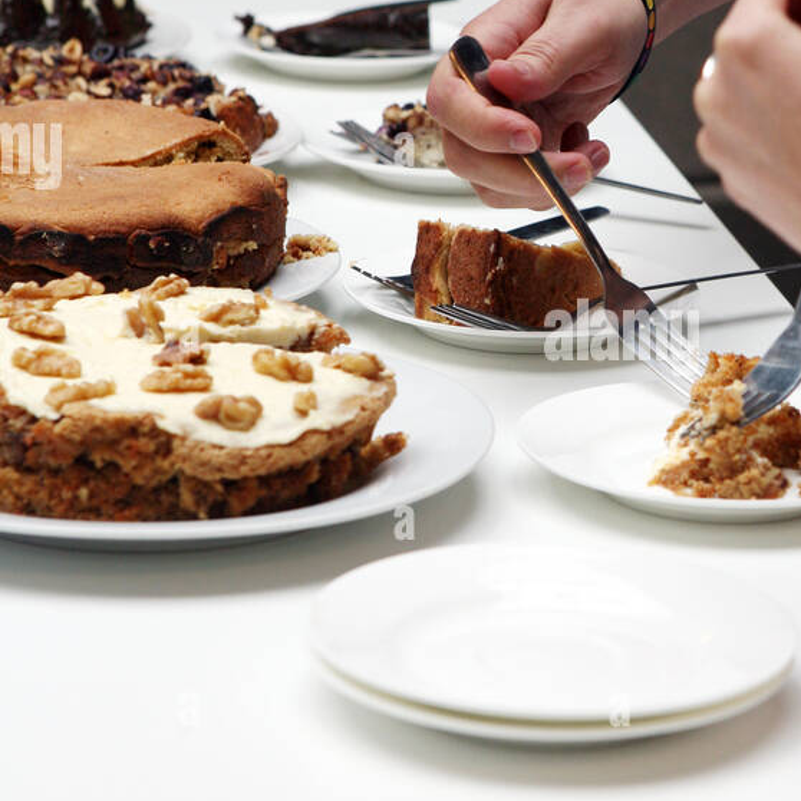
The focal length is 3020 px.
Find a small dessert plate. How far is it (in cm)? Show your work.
Location: (551, 635)
Endpoints: (312, 626), (791, 643)
Size in pixels = sqrt((791 - 312)^2 + (643 - 626)^2) = 479 px
True size: about 17.0 cm
Depth = focal length * true size / size in pixels = 3020 * 17.0 / 479 = 107.2 cm
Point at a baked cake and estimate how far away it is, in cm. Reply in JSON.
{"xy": [745, 445], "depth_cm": 121.4}
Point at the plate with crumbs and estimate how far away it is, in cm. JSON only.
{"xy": [638, 451], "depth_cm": 124.2}
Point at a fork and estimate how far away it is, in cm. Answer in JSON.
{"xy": [794, 333], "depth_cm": 126.2}
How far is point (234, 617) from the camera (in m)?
1.113
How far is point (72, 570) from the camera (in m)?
1.142
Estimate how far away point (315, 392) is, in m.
1.163
